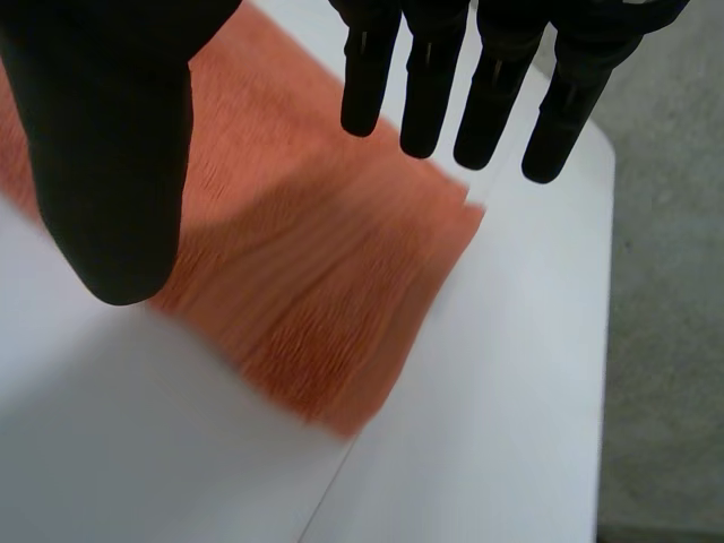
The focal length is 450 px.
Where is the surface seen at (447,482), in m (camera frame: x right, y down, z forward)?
(0.037, 0.089, 0.184)

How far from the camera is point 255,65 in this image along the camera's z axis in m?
0.26

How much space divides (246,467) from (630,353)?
32.21 inches

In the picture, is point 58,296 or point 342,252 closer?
point 58,296

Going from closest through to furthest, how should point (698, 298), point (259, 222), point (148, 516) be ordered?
1. point (148, 516)
2. point (259, 222)
3. point (698, 298)

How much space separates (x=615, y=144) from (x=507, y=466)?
0.55m

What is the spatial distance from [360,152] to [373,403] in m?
0.15

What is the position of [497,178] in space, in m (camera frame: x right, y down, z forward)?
(0.108, -0.069, 0.344)

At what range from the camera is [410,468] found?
17.8cm

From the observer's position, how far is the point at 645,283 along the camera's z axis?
0.69 meters

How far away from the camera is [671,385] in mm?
776

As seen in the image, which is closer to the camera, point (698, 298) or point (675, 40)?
point (675, 40)

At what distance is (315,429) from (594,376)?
19.8 centimetres

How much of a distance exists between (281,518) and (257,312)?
0.244ft

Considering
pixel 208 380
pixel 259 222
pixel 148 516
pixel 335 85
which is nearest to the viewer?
pixel 148 516

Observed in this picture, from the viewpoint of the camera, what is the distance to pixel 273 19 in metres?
0.30

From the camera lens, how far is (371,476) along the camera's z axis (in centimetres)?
16.9

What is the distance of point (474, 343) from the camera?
0.773ft

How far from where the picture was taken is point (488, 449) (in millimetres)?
204

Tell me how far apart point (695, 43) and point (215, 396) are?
0.64 meters

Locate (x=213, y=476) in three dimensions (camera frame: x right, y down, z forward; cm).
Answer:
(-4.6, 6.7, 14.2)

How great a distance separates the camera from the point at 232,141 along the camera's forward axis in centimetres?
22.4

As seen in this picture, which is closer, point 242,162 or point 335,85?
point 242,162
